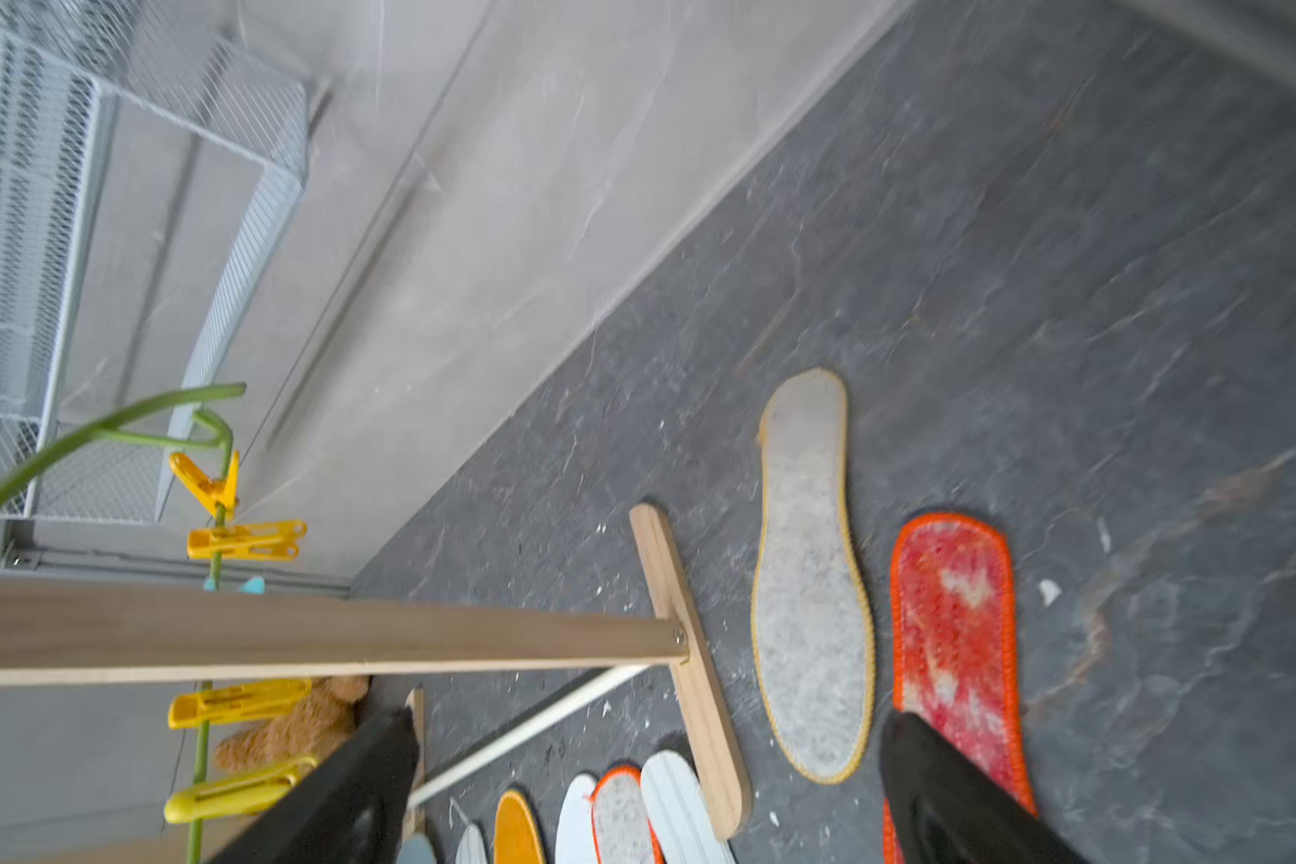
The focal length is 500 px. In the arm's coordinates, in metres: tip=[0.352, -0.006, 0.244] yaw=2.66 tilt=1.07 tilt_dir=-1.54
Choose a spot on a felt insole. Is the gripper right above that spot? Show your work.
Felt insole: pixel (812, 631)
Going straight down, the gripper lands at: (956, 704)
Offset right in the picture ≈ -0.069 m
Offset up in the picture ≈ 0.035 m
Picture right, in the arm's axes = (cos(yaw), sin(yaw)) = (cos(2.66), sin(2.66)) = (-0.886, 0.463)
Picture up, in the arm's axes = (-sin(yaw), cos(yaw)) = (-0.463, -0.886)
Move = offset right · picture right + offset up · picture up = -0.069 · (-0.886, 0.463) + 0.035 · (-0.463, -0.886) = (0.045, -0.063) m
New position = tip + move = (0.352, -0.006) + (0.045, -0.063) = (0.397, -0.069) m
Length of the move = √(0.045² + (-0.063)²) = 0.077 m
Lined up (within 0.02 m)? 0.077 ≥ 0.02, so no
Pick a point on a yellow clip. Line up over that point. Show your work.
Yellow clip: pixel (266, 699)
Going straight down, the gripper lands at: (956, 704)
Offset right in the picture ≈ -0.267 m
Offset up in the picture ≈ -0.002 m
Picture right, in the arm's axes = (cos(yaw), sin(yaw)) = (cos(2.66), sin(2.66)) = (-0.886, 0.463)
Picture up, in the arm's axes = (-sin(yaw), cos(yaw)) = (-0.463, -0.886)
Move = offset right · picture right + offset up · picture up = -0.267 · (-0.886, 0.463) + (-0.002) · (-0.463, -0.886) = (0.237, -0.122) m
New position = tip + move = (0.352, -0.006) + (0.237, -0.122) = (0.589, -0.128) m
Length of the move = √(0.237² + (-0.122)²) = 0.267 m
Lined up to begin with (within 0.02 m)? 0.267 ≥ 0.02, so no
